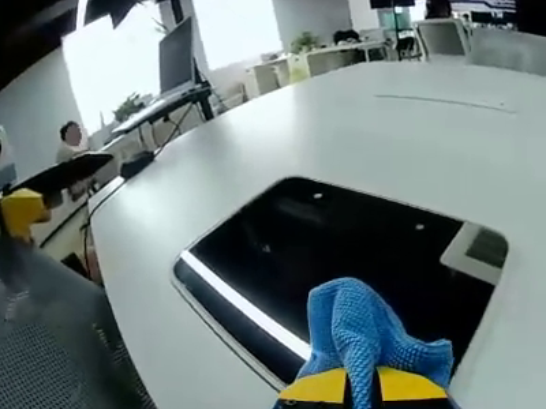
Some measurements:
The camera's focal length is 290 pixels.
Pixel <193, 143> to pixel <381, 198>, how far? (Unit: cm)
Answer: about 51.1 cm
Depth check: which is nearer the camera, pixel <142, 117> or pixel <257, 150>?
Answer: pixel <257, 150>
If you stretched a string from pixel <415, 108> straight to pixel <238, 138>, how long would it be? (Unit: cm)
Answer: about 32.0 cm
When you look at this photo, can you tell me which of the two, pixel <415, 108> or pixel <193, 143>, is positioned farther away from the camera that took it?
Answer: pixel <193, 143>
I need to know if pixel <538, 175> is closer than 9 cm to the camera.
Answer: no
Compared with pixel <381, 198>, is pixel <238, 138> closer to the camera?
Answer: no
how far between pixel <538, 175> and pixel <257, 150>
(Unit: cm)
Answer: about 37.0 cm
